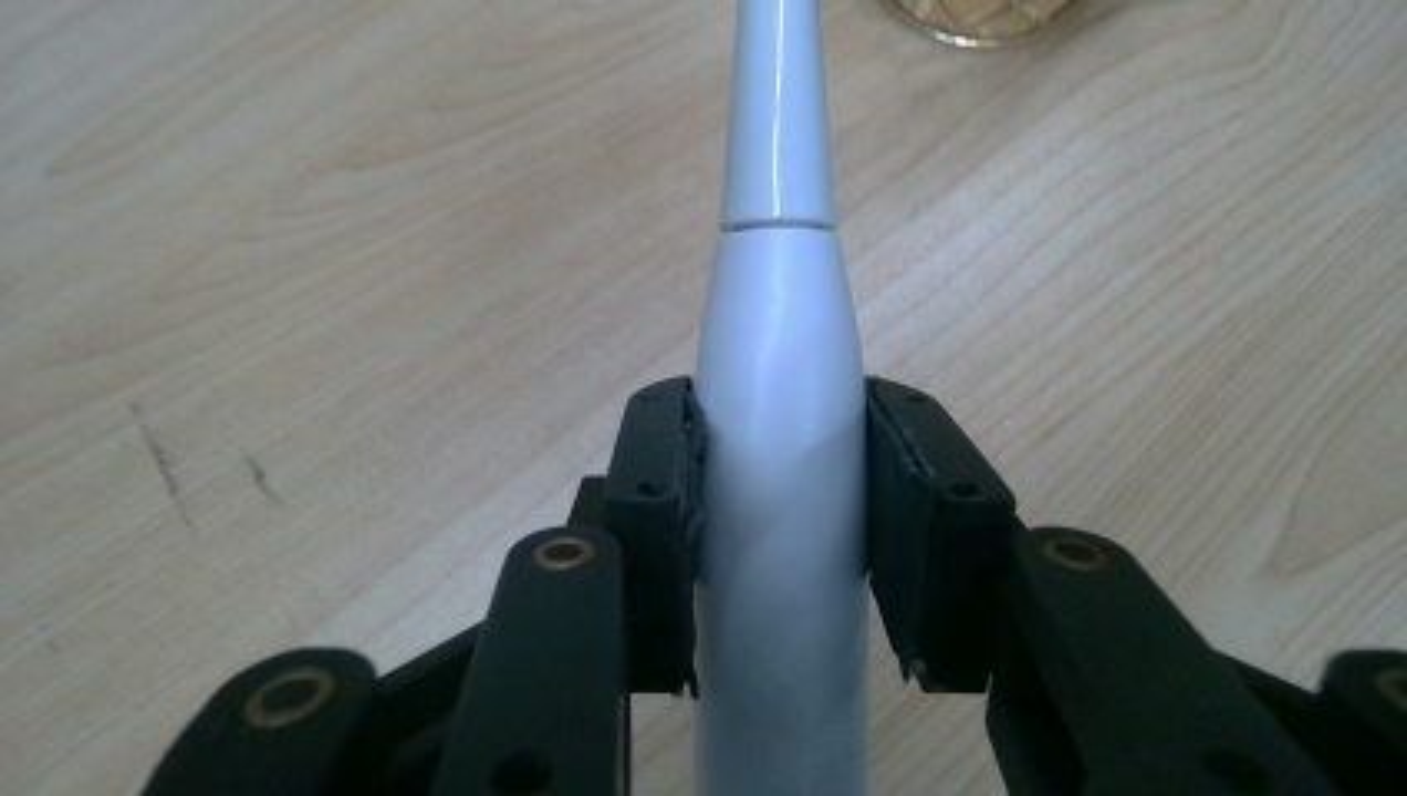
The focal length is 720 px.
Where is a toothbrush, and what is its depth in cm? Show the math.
Location: (781, 399)
Edges: (699, 398), (865, 397)
Apparent span = sqrt((865 - 699)**2 + (398 - 397)**2) = 166 px
Physical span ~ 2.2 cm
Distance from the camera = focal length * physical span / apparent span = 720 * 2.2 / 166 = 9.5 cm
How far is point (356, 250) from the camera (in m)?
0.200
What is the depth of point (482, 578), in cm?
17.8
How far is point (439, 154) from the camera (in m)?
0.205
